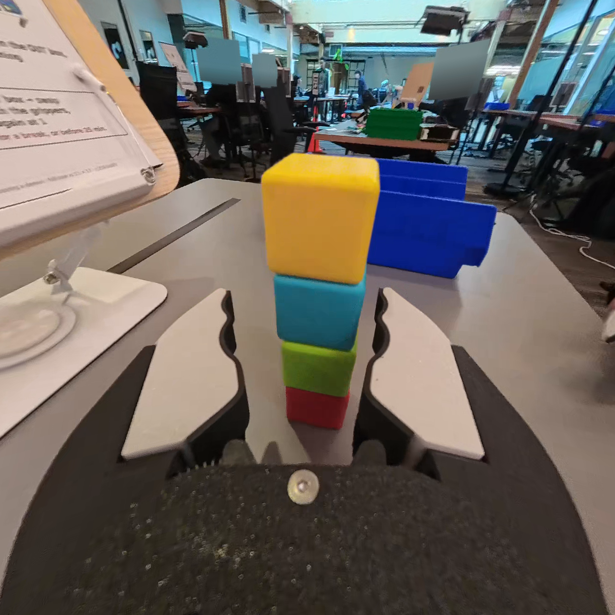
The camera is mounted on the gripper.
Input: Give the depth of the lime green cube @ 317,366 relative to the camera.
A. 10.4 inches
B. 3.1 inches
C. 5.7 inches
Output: C
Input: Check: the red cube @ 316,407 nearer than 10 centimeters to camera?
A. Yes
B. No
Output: B
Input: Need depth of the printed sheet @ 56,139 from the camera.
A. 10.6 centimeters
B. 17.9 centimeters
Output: B
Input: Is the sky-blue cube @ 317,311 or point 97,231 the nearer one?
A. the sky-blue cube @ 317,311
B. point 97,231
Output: A
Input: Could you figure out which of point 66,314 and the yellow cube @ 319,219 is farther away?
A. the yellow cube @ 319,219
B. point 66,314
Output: B
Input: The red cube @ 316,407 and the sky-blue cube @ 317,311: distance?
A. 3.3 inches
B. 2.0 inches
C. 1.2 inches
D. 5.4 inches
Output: A
